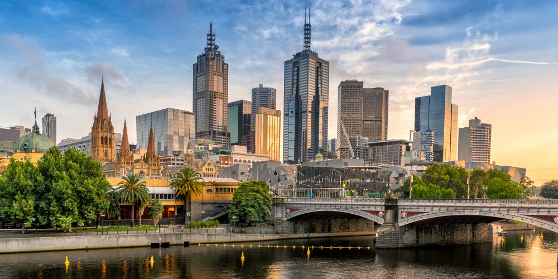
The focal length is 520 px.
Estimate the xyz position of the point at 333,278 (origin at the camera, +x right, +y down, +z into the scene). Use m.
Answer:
(7.41, 18.76, 70.19)

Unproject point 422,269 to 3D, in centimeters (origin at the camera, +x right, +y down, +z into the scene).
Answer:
(2148, 1940, 7788)

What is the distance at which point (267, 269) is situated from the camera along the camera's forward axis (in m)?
76.6

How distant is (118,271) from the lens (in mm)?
72500

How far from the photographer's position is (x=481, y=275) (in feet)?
242

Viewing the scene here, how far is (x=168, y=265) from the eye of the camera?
7812cm

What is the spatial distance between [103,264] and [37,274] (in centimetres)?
993

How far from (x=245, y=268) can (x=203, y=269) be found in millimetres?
6138

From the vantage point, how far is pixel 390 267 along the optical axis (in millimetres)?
78750

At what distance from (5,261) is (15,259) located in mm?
2524

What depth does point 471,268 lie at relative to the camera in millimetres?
79812

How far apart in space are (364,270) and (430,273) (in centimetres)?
930

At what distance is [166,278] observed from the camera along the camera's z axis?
228ft

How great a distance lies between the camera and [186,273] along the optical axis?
7244cm

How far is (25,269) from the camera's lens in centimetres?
7200

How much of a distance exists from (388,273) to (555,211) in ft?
87.6

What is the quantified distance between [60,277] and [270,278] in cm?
2763

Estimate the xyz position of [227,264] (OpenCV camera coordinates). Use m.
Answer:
(-7.84, 19.03, 79.12)
